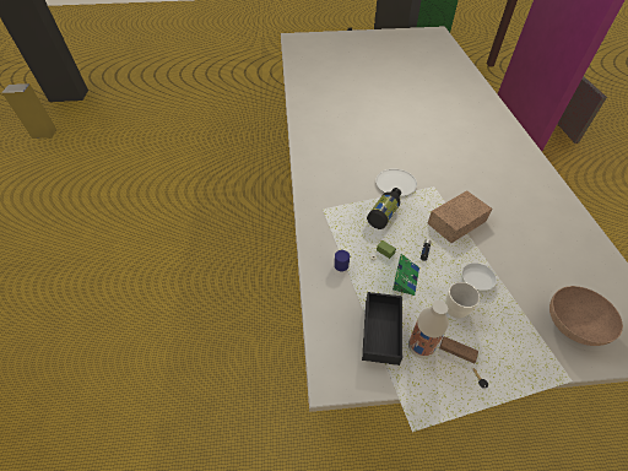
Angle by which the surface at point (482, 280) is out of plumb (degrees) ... 89 degrees
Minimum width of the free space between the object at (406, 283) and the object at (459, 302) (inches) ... 2.9 in
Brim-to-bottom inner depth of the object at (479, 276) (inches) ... 0.6 in
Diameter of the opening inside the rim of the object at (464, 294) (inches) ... 2.6 in
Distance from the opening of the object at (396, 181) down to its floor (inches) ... 0.3 in
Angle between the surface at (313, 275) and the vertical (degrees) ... 90 degrees
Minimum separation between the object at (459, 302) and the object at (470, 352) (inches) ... 2.4 in
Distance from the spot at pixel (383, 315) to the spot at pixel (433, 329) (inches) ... 6.9 in
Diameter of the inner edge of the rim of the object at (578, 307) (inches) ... 5.6 in
